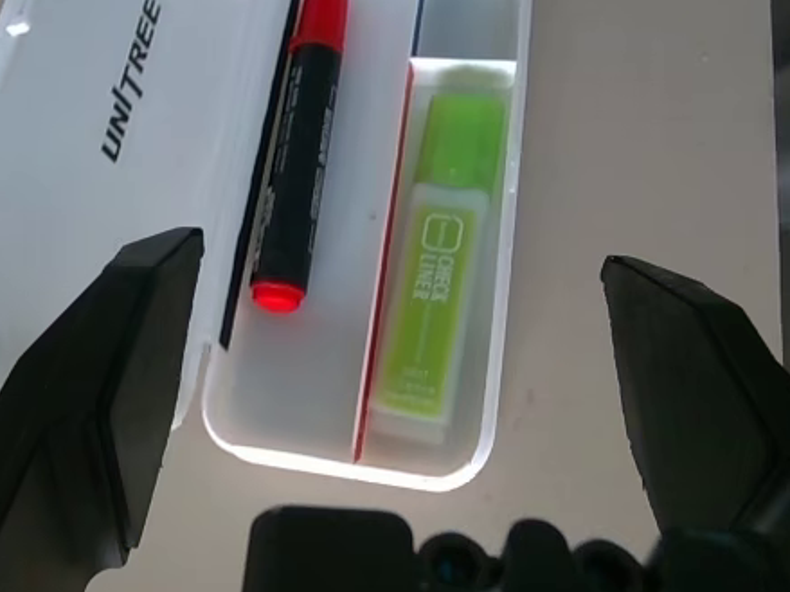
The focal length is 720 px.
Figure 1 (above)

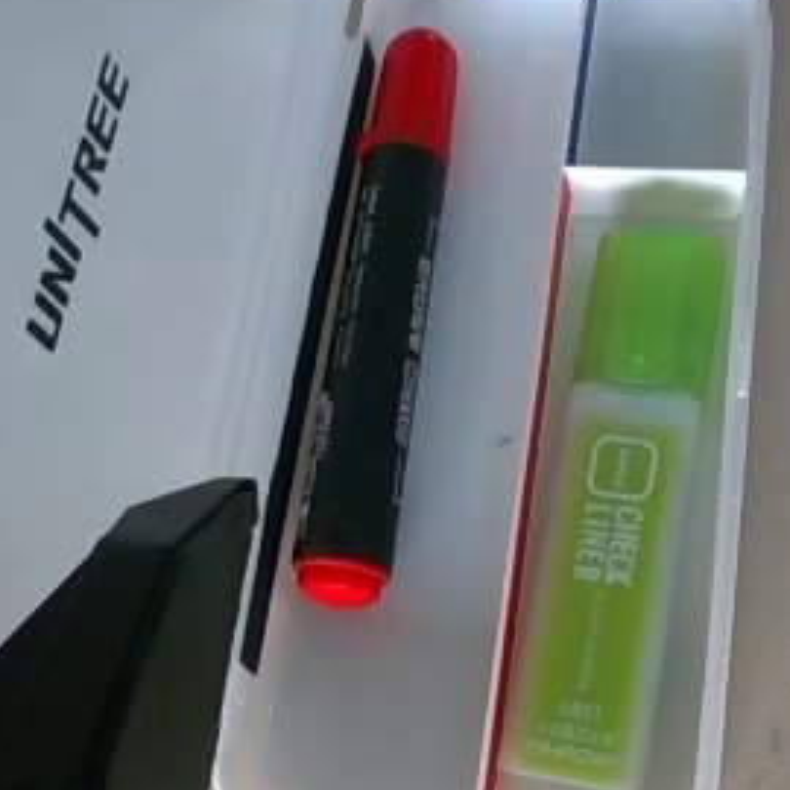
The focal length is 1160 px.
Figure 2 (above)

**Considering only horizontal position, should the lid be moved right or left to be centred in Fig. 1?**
Right.

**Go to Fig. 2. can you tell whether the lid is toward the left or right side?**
Left.

